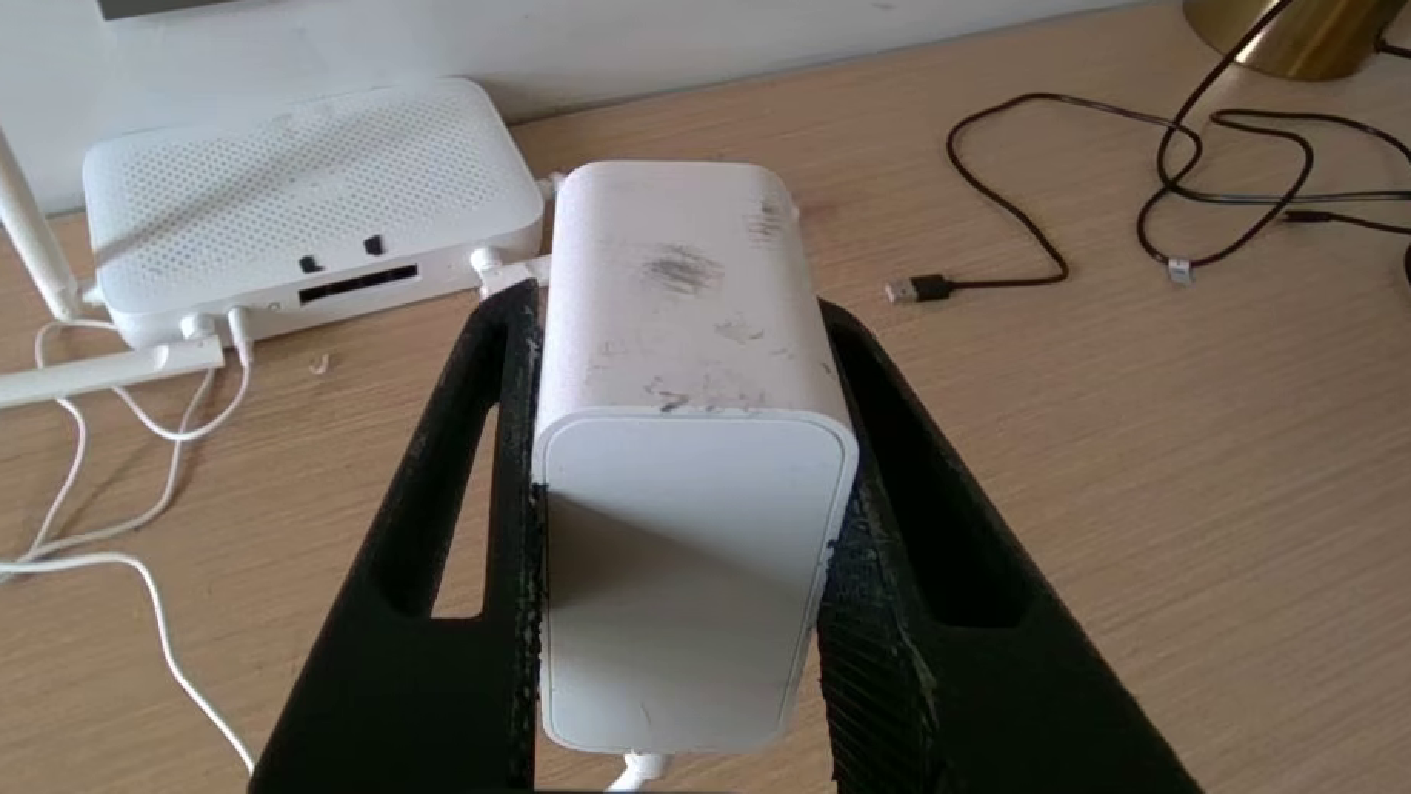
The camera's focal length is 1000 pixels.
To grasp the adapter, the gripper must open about 3.0 cm.
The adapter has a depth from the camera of 9.1 cm.
